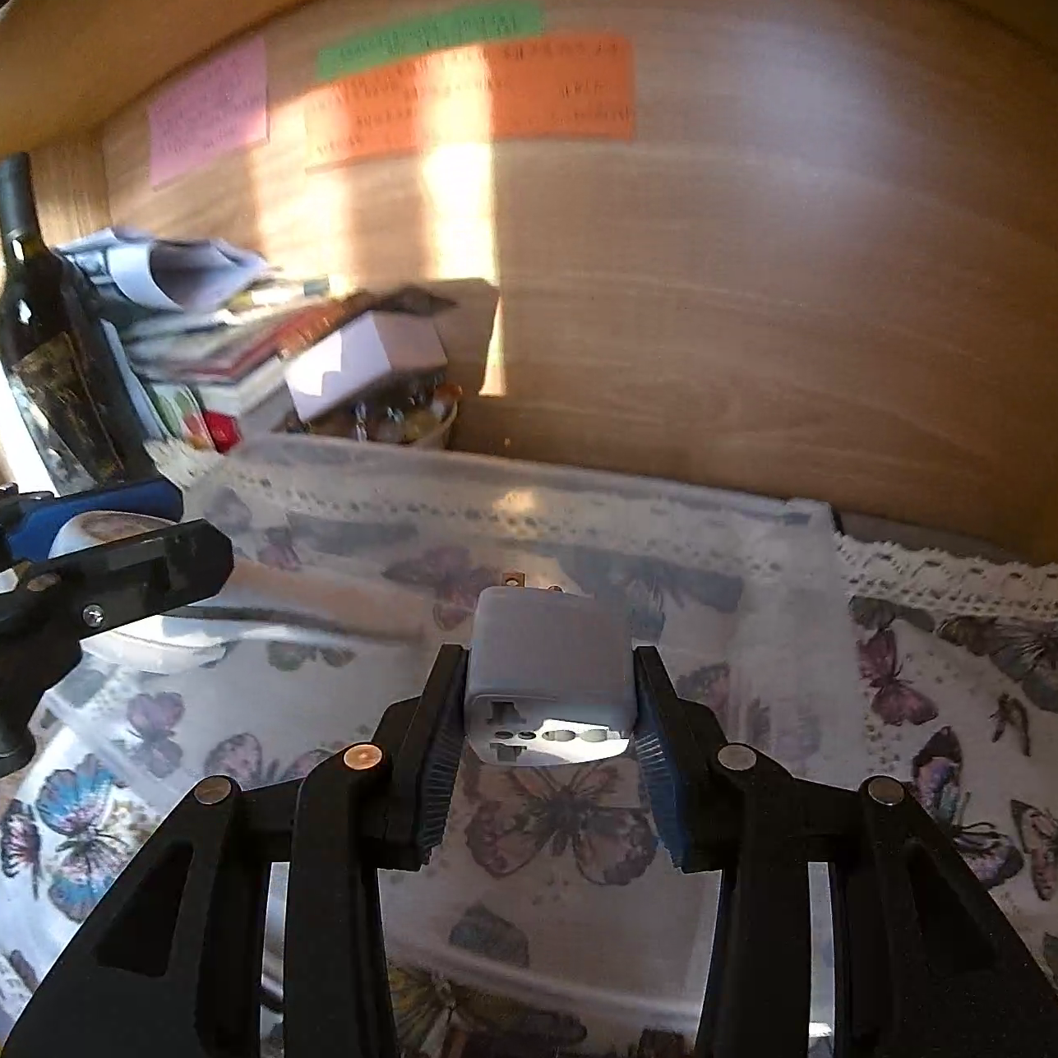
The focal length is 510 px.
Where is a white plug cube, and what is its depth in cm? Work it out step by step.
Pixel: (551, 682)
Edges: (468, 676), (633, 676)
Size in pixels = 633 - 468 = 165 px
Actual size: about 3.3 cm
Depth = focal length * actual size / size in pixels = 510 * 3.3 / 165 = 10.2 cm
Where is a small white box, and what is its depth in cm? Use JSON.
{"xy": [377, 344], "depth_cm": 23.5}
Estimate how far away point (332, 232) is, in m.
0.262
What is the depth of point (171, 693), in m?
0.181
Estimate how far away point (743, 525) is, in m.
0.249
